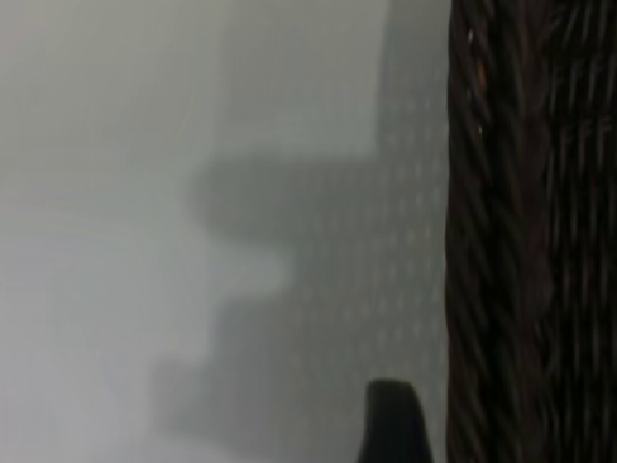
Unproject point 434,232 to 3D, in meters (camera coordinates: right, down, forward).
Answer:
(0.046, 0.000, 0.282)

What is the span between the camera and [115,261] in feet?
0.944

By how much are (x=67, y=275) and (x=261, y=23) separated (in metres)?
0.118

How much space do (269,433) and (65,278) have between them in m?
0.095

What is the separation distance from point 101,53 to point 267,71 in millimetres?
63

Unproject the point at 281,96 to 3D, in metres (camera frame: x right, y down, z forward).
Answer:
(-0.010, -0.050, 0.289)

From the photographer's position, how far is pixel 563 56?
0.270m

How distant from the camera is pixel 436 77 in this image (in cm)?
28.7

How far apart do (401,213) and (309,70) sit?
0.207 ft

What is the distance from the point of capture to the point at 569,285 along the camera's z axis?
26.4 cm

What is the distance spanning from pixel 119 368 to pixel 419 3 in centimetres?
17.4

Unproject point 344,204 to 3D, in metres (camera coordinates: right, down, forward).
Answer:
(0.013, -0.010, 0.286)

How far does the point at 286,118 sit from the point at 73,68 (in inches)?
3.24

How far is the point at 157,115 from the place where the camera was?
0.955 ft

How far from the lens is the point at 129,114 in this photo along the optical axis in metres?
0.291

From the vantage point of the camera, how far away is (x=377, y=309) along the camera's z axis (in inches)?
11.12

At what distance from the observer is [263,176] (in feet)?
0.943

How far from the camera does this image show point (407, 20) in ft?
0.945
